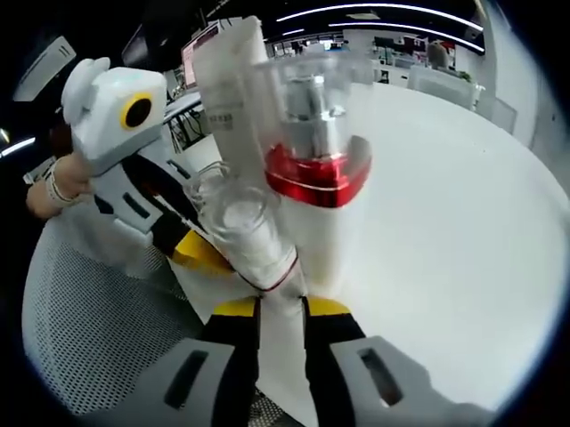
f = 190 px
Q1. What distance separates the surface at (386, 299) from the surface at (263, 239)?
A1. ~13.4 centimeters

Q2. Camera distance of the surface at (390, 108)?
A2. ~43.3 centimeters

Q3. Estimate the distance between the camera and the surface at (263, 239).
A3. ~6.9 centimeters

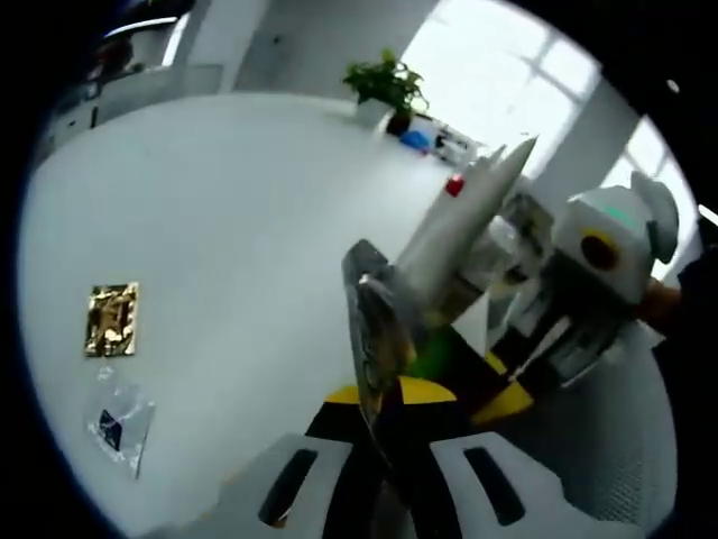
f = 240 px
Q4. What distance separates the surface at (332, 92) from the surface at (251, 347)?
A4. ~245.4 centimeters

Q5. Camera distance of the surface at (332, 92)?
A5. ~175.6 centimeters

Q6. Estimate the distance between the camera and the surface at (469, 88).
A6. ~155.3 centimeters

